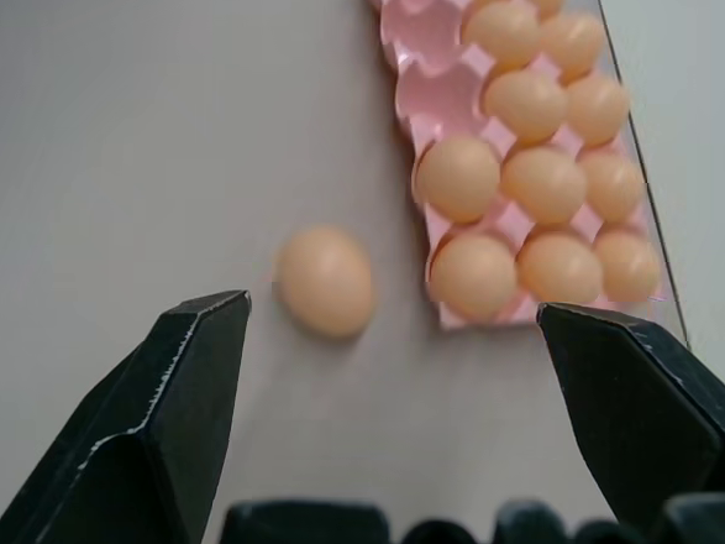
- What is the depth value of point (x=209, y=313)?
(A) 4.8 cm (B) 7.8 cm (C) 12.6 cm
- (B) 7.8 cm
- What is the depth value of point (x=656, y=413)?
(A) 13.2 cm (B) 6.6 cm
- (B) 6.6 cm
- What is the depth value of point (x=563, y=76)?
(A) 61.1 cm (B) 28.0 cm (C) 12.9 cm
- (B) 28.0 cm
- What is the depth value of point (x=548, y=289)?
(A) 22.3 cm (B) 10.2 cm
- (A) 22.3 cm
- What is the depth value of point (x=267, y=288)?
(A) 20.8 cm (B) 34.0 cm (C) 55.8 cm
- (A) 20.8 cm
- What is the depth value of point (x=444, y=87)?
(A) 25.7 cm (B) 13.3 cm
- (A) 25.7 cm
